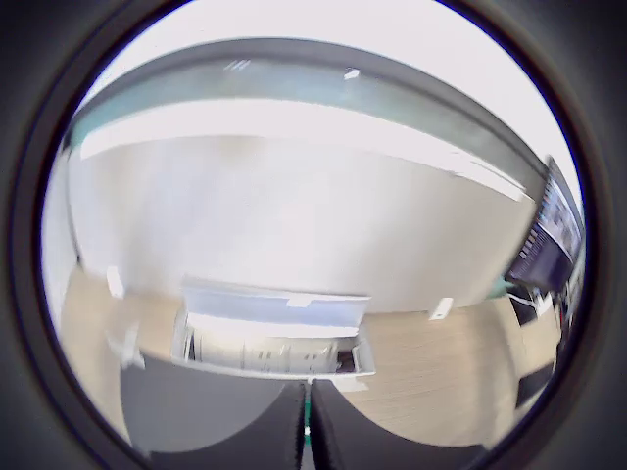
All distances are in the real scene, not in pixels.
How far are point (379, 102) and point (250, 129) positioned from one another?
14.4 centimetres

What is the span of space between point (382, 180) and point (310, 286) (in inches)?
7.84

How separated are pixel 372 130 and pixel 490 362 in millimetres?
538

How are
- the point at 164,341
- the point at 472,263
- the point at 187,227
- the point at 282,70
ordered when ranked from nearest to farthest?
the point at 282,70, the point at 187,227, the point at 164,341, the point at 472,263

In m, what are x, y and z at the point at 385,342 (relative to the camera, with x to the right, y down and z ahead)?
(0.125, 0.181, 0.462)

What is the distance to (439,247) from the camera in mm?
393

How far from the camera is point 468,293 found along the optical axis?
0.491 m

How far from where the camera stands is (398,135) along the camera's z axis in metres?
0.276

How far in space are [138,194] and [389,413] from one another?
506mm

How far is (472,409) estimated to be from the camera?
31.7 cm

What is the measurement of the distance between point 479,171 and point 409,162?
11.8 cm

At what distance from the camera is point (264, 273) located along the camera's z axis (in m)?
0.404

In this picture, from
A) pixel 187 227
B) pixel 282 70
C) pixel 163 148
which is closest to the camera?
pixel 282 70

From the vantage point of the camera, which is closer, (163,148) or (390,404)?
(163,148)

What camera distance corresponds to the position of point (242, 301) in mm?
419

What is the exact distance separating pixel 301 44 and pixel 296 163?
5.89 inches

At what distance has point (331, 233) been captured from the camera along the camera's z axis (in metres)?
0.363

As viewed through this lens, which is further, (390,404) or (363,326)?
(363,326)

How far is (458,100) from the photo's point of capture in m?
0.233

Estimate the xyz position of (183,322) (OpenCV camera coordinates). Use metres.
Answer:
(-0.236, 0.142, 0.418)

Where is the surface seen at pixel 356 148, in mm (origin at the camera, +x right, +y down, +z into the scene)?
(43, -103, 287)

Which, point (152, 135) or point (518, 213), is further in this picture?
point (518, 213)

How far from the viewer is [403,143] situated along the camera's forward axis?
11.12 inches
